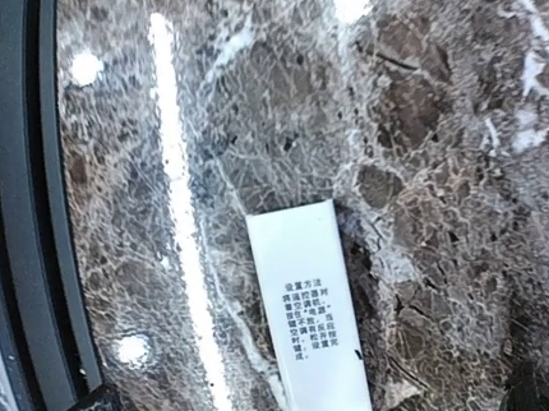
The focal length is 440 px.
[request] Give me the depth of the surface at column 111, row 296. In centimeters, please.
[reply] 17.4 centimeters
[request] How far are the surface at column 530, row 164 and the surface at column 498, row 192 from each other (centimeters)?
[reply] 1.9 centimeters
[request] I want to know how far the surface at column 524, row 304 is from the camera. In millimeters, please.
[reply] 156 millimeters
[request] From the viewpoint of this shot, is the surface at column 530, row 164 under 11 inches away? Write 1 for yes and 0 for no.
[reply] 1
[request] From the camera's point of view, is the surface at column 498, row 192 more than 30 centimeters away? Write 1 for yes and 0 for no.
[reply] 0
